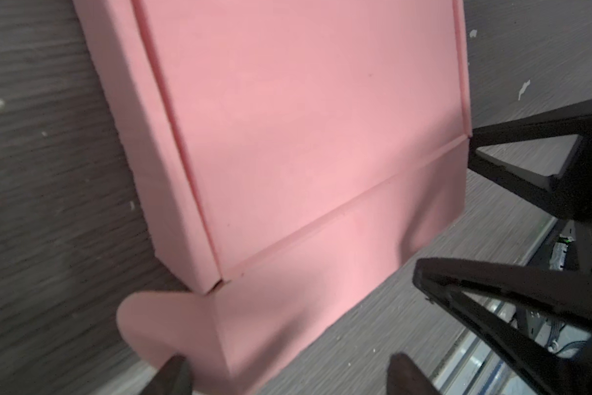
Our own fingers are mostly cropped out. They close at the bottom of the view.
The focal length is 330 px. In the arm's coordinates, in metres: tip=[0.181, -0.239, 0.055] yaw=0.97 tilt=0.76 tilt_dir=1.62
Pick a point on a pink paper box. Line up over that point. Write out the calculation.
Pink paper box: pixel (287, 84)
Spot straight below the gripper: (267, 365)
Error right in the image ≈ 0.004 m
Error up in the image ≈ 0.079 m
Image right, in the arm's axes = (cos(yaw), sin(yaw)) = (cos(0.97), sin(0.97)) = (0.565, 0.825)
Image up, in the arm's axes = (-sin(yaw), cos(yaw)) = (-0.825, 0.565)
Move = error right · image right + error up · image up = 0.004 · (0.565, 0.825) + 0.079 · (-0.825, 0.565) = (-0.063, 0.048) m
Goal = tip + move = (0.181, -0.239) + (-0.063, 0.048) = (0.118, -0.191) m
Distance to move = √((-0.063)² + 0.048²) = 0.079 m
Lined up before moving (within 0.02 m)? 0.079 ≥ 0.02, so no
